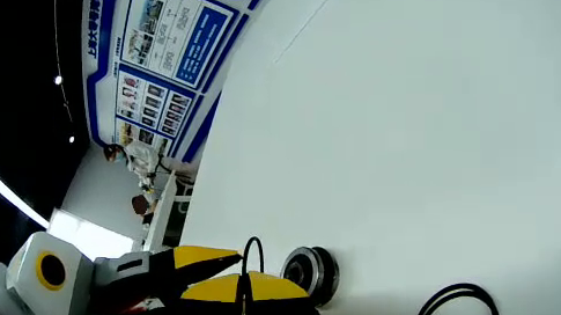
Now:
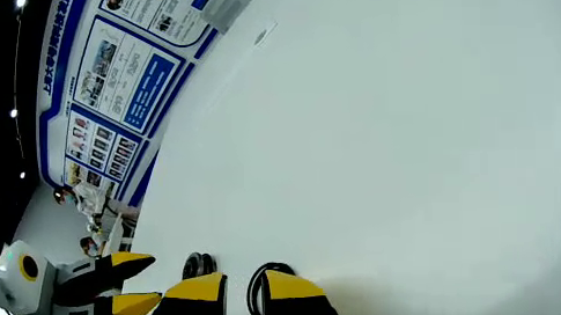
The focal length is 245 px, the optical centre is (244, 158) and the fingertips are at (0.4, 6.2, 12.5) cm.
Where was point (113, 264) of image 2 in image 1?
[177, 266]
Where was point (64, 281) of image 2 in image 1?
[105, 283]
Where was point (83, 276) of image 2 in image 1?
[133, 277]
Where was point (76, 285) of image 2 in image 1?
[122, 290]
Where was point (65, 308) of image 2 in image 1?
out of view
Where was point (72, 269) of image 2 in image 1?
[116, 266]
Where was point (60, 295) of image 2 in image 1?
[99, 304]
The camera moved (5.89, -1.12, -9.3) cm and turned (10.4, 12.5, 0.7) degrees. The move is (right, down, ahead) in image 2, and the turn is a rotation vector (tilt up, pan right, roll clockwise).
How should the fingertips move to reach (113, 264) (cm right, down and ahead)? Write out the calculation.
Same point in image 1: (177, 266)
Lens distortion: too large to triangulate
Depth by eye ≈ 21.8 cm
Right of the camera ≈ -14.0 cm
Down from the camera ≈ 11.4 cm
Offset = (right, down, depth) − fingertips = (-14.0, 11.4, 21.8) − (0.4, 6.2, 12.5) = (-14.4, 5.2, 9.3) cm
If I closed now, would that point be between the fingertips? no
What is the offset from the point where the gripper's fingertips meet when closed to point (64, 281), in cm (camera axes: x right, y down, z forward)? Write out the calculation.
Same point in image 1: (105, 283)
Lens distortion: too large to triangulate
Depth by eye ≈ 18.9 cm
Right of the camera ≈ -19.8 cm
Down from the camera ≈ 13.6 cm
Offset = (right, down, depth) − fingertips = (-19.8, 13.6, 18.9) − (0.4, 6.2, 12.5) = (-20.2, 7.4, 6.4) cm
If I closed now, would that point be between the fingertips? no
